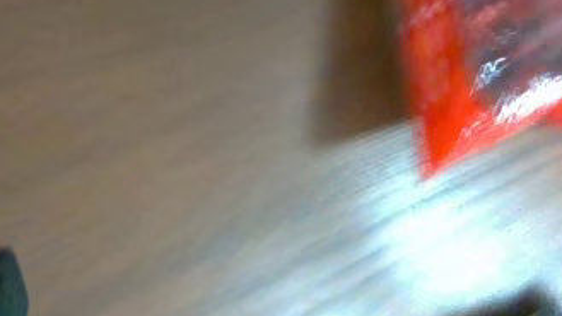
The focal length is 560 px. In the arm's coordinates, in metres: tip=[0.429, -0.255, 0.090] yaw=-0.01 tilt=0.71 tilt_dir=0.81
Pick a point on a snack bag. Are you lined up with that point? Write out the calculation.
Snack bag: at (511, 2)
Spot straight below the gripper: (147, 193)
Error right in the image ≈ 0.137 m
Error up in the image ≈ 0.070 m
Image right, in the arm's axes = (cos(yaw), sin(yaw)) = (cos(-0.01), sin(-0.01)) = (1.000, -0.010)
Image up, in the arm's axes = (-sin(yaw), cos(yaw)) = (0.010, 1.000)
Move = error right × image right + error up × image up = 0.137 × (1.000, -0.010) + 0.070 × (0.010, 1.000) = (0.138, 0.069) m
Target = tip + move = (0.429, -0.255) + (0.138, 0.069) = (0.567, -0.186) m
Distance to move = √(0.138² + 0.069²) = 0.154 m
Lined up (within 0.02 m)? 0.154 ≥ 0.02, so no
